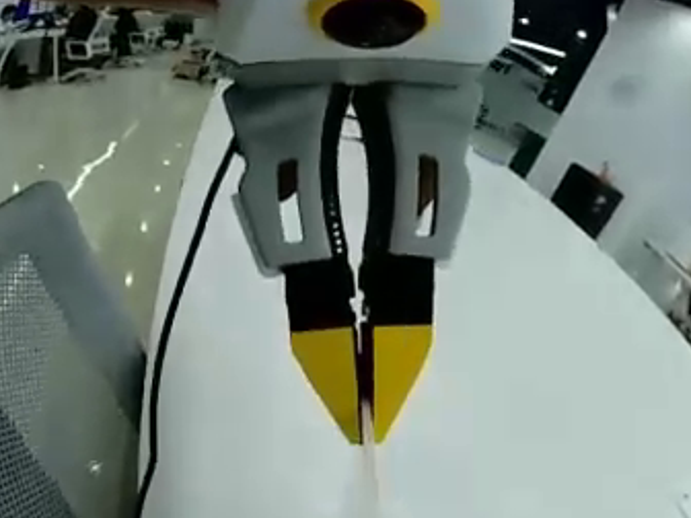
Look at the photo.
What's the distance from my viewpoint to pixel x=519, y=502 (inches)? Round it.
approx. 12 inches
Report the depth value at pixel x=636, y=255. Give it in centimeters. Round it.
approx. 213 centimeters
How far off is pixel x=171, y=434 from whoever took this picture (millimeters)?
approx. 269 millimeters
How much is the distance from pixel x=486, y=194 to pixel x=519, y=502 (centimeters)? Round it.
approx. 93 centimeters
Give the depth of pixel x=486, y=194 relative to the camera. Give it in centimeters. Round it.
approx. 112 centimeters
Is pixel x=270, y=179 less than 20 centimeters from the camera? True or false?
true
